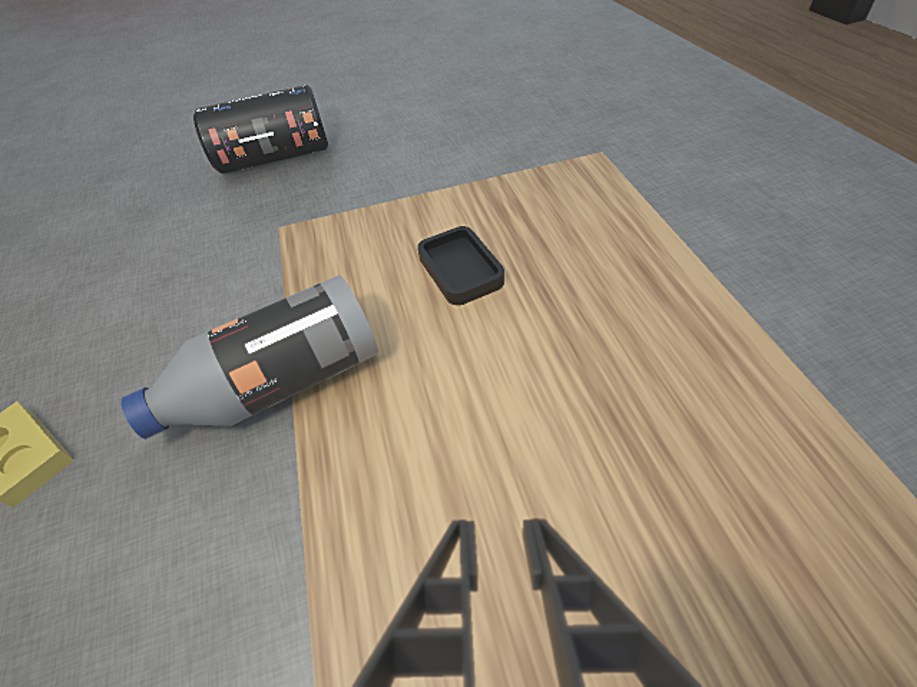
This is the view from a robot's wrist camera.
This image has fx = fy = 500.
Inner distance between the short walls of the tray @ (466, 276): 2.6 inches
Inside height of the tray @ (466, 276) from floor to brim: 0.3 inches
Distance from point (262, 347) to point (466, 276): 6.8 inches
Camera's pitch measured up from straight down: 39°
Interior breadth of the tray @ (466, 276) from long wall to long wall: 1.6 inches
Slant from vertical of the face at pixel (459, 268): 90°
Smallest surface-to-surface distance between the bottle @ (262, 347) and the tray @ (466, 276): 2.8 inches
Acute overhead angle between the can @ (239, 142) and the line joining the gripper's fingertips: 17°
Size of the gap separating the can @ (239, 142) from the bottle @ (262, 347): 9.6 inches
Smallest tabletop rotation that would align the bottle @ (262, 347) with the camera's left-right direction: 30°
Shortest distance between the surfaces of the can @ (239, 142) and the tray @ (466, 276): 7.9 inches
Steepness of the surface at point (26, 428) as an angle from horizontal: 1°
